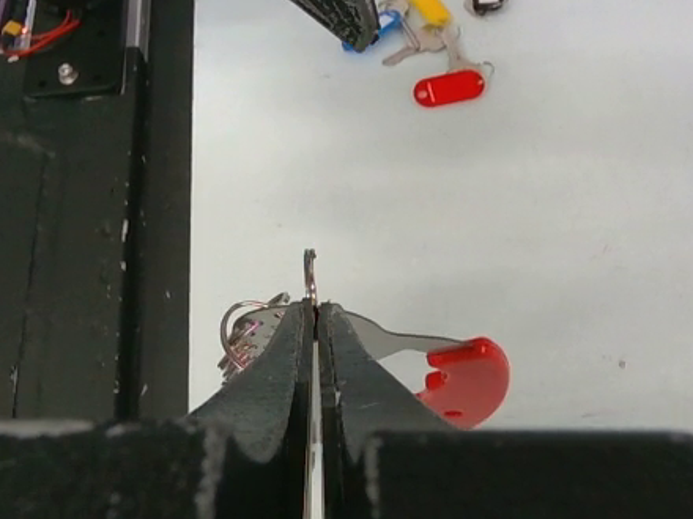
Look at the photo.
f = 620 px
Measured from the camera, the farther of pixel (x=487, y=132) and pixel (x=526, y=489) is pixel (x=487, y=132).
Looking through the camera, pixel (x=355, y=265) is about 38.1 cm away.
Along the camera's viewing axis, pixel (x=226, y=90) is 43.6 cm out.
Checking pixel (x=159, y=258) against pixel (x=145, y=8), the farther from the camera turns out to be pixel (x=145, y=8).
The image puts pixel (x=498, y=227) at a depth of 38.7 cm.
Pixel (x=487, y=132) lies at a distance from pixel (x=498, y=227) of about 6.9 cm.
